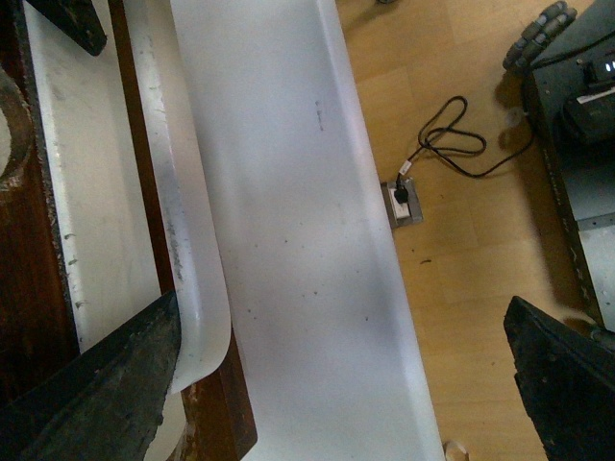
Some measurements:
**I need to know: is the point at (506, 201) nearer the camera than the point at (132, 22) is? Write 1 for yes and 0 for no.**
0

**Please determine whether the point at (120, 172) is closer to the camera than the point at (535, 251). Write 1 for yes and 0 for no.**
1

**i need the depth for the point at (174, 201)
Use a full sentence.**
The camera's distance to the point at (174, 201) comes out to 102mm.

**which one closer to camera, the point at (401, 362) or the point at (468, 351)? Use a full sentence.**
In this photo, of the point at (401, 362) and the point at (468, 351), the one closer to the camera is the point at (401, 362).

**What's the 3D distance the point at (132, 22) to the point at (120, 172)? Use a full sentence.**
The estimated distance from the point at (120, 172) to the point at (132, 22) is 44mm.

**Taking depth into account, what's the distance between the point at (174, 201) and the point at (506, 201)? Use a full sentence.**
The vector from the point at (174, 201) to the point at (506, 201) has a length of 939mm.

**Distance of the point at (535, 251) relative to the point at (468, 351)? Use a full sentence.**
A string stretched from the point at (468, 351) to the point at (535, 251) would measure 285mm.

